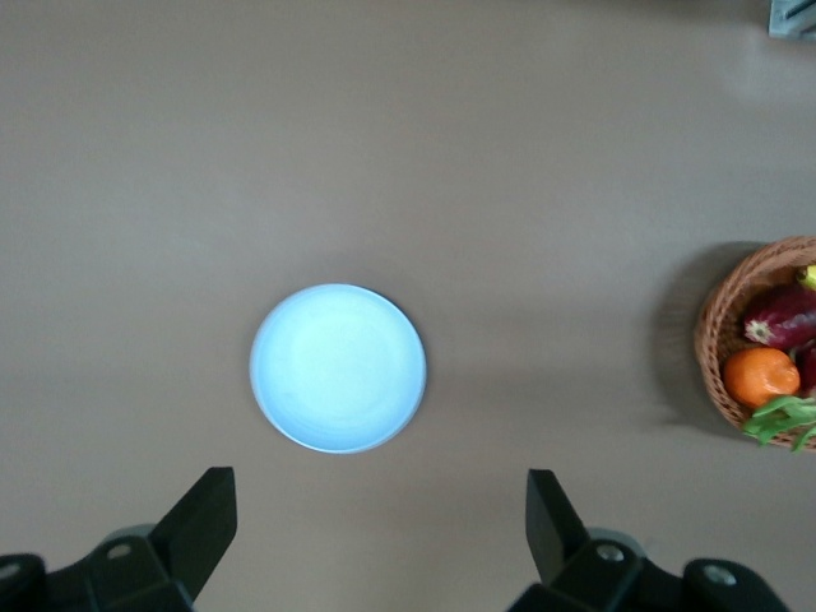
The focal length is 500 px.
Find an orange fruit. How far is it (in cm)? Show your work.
Pixel: (757, 375)
Opposite edges: (750, 348), (769, 400)
Size in the image = √((769 - 750)² + (400 - 348)²) = 55 px
Physical size ≈ 6.1 cm
Distance = focal length × physical size / size in the image = 500 × 6.1 / 55 = 55.5 cm
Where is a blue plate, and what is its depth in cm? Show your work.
Pixel: (338, 356)
Opposite edges: (250, 368), (425, 368)
Size in the image = 425 - 250 = 175 px
Physical size ≈ 20.2 cm
Distance = focal length × physical size / size in the image = 500 × 20.2 / 175 = 57.7 cm
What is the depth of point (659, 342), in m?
0.619
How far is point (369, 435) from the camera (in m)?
0.584
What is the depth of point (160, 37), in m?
0.555
